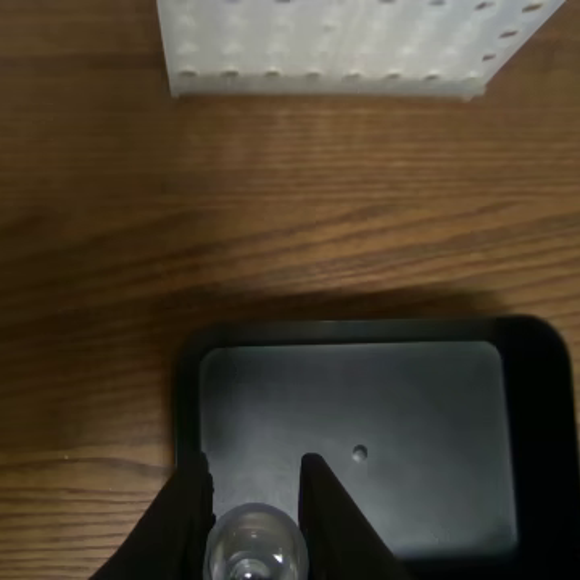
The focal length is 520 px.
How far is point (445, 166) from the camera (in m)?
0.301
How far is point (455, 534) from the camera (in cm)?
26.5
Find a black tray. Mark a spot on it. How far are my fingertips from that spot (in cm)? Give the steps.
Where the fingertips would meet: at (254, 483), depth ≈ 9.7 cm
Black tray: at (427, 401), depth ≈ 27.5 cm
Forward = object depth - fingertip depth = 27.5 - 9.7 = 17.8 cm
Right of the fingertips ≈ 9.1 cm
Down from the fingertips ≈ 2.3 cm
Straight-line distance = √(forward² + right² + down²) = √(17.8² + 9.1² + 2.3²) = 20.1 cm
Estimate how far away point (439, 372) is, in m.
0.277
